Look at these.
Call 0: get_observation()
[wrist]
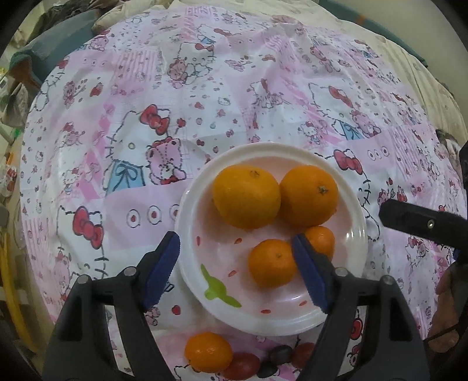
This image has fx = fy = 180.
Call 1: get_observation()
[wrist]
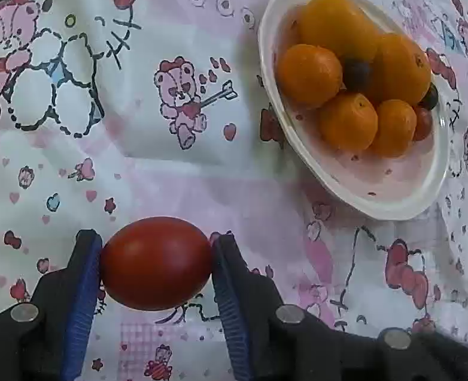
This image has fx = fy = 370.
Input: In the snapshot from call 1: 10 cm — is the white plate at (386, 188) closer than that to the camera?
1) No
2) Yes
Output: 1) No
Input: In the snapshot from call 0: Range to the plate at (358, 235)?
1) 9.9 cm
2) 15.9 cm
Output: 2) 15.9 cm
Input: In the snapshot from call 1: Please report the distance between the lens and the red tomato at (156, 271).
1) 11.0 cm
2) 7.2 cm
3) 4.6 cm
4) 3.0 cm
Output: 1) 11.0 cm
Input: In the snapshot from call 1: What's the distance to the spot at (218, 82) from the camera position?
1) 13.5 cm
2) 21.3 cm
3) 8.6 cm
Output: 2) 21.3 cm
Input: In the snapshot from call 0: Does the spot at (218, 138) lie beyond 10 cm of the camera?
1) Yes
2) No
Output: 1) Yes
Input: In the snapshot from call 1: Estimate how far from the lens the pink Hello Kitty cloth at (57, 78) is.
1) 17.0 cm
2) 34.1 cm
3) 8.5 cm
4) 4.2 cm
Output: 1) 17.0 cm
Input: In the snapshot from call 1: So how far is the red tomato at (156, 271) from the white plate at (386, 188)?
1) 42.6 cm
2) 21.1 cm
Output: 2) 21.1 cm
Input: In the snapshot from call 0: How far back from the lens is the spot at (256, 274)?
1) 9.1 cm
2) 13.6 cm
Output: 2) 13.6 cm
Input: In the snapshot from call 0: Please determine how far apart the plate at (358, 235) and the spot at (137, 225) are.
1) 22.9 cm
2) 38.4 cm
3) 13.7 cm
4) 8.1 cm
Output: 1) 22.9 cm
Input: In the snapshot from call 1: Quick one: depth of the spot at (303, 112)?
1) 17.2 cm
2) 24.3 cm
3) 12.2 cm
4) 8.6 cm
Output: 2) 24.3 cm
